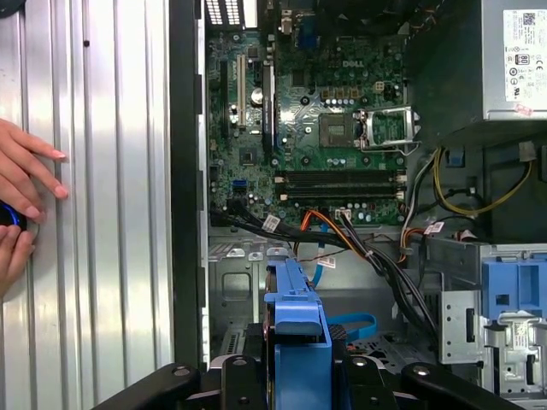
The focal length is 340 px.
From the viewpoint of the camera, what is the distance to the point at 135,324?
43.7 cm

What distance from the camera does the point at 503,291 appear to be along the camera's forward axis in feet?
0.893

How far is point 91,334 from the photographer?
43.6cm

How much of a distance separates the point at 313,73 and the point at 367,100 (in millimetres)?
76

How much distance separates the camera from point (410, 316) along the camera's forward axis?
321mm

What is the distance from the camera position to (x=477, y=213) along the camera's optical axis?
0.381 meters

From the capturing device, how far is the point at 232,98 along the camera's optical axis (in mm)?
417

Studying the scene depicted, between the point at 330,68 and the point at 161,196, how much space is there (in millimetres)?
270

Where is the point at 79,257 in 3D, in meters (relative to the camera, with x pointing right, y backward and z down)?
(-0.249, -0.436, 0.062)

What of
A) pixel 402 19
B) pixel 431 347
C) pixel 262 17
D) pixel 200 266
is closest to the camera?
pixel 200 266

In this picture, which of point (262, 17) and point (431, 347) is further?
point (262, 17)

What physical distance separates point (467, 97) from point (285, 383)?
305 mm

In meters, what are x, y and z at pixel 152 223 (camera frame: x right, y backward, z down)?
(-0.155, -0.438, 0.017)

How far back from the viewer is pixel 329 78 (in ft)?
1.397

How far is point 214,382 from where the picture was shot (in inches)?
4.15

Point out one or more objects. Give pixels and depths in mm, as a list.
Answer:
- blue latch (512, 299): 273 mm

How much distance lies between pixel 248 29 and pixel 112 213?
292mm
